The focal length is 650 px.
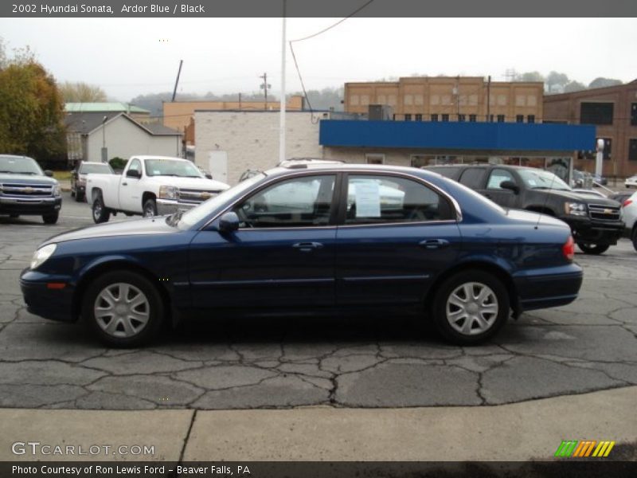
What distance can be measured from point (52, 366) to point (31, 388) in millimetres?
470

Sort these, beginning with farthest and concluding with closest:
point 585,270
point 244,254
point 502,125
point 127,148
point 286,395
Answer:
point 127,148, point 502,125, point 585,270, point 244,254, point 286,395

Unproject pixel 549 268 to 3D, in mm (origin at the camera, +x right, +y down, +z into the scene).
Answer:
(2038, 264, 5742)

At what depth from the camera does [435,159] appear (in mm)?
35750

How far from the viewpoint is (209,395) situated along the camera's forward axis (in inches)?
179

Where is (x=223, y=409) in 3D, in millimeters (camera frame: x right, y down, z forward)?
(-631, 1127, 4305)

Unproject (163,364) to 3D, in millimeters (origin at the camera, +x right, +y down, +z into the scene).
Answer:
(-1230, 996, 5156)

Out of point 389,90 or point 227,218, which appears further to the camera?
point 389,90

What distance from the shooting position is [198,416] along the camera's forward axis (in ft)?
13.7

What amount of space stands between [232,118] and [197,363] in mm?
33697

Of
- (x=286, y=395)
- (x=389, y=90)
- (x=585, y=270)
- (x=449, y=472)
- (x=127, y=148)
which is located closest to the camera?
(x=449, y=472)

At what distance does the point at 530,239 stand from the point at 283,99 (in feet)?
74.8

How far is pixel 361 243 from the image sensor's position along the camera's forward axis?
216 inches

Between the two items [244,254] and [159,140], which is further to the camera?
[159,140]

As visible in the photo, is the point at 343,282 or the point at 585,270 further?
the point at 585,270

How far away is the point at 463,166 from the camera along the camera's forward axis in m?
14.1

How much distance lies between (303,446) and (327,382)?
1.03 meters

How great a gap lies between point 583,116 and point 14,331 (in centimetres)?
7737

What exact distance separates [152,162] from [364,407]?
39.2 ft

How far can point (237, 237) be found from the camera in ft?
17.7

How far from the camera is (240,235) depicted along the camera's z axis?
543 centimetres

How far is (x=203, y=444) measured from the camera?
3.79 m

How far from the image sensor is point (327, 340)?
590 cm
